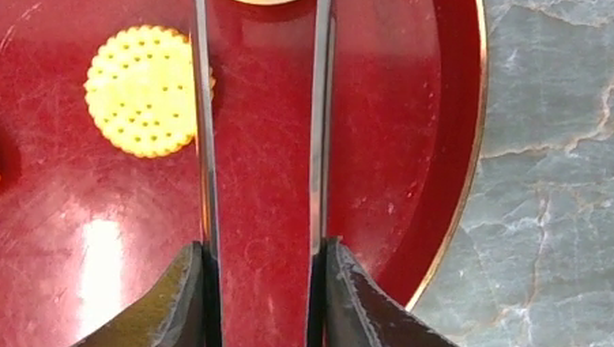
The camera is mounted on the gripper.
1. Say the depth of the red tray at (354, 135).
0.228 m
2. Say the depth of the spot at (492, 80).
0.232 m
3. Say the depth of the spot at (259, 89).
0.228 m
4. Say the depth of the round biscuit at (139, 91).
0.216 m
